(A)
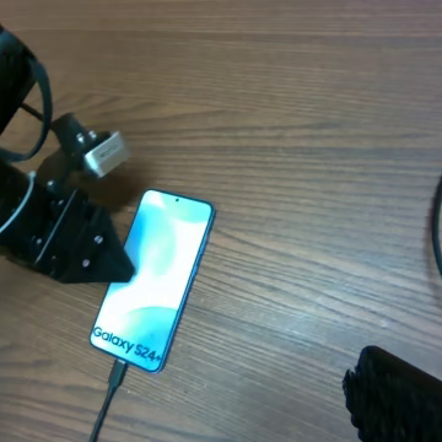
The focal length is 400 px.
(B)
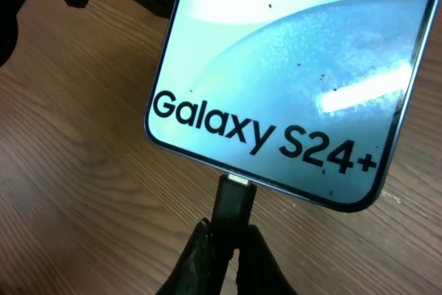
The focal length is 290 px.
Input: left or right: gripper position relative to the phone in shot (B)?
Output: left
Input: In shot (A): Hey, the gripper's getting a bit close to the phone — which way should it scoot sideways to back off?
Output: right
